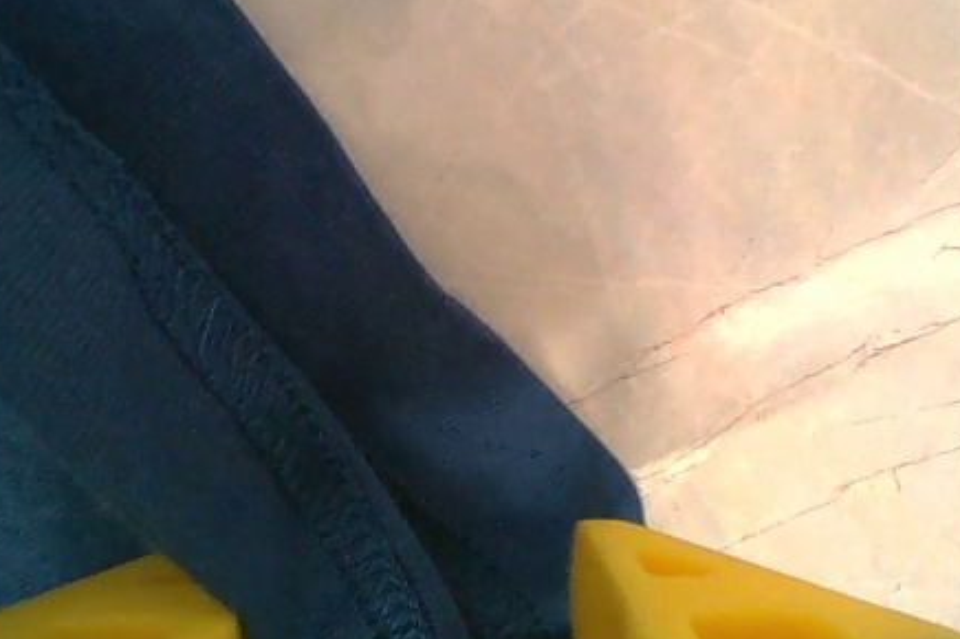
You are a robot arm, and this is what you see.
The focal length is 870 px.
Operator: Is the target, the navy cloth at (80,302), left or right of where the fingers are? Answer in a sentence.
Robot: Measured against the claw, the navy cloth at (80,302) lies left.
